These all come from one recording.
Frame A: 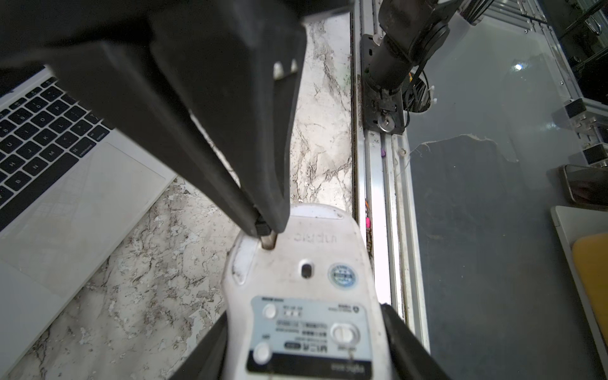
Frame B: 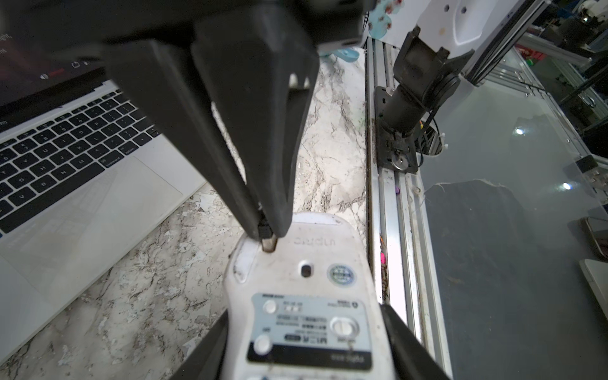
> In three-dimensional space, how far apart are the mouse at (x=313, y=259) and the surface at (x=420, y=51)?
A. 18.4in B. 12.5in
B
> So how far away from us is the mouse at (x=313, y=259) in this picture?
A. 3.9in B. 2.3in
A
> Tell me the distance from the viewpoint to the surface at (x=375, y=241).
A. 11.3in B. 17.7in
A
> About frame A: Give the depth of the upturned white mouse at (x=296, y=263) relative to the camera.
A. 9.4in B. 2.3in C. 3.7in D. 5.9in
C
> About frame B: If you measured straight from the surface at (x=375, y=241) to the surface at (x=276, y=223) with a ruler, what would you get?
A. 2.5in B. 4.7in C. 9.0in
C
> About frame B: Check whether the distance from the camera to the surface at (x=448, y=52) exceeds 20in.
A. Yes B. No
B
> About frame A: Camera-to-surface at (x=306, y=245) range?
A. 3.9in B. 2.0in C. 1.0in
A
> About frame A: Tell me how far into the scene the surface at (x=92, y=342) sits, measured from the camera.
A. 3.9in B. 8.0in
B
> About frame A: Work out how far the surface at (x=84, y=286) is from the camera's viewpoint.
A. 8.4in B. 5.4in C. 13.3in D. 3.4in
A
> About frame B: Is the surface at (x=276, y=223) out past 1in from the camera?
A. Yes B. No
A
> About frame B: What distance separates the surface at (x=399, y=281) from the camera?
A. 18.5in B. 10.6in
B
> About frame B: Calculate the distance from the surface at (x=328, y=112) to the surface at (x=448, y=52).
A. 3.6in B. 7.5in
B
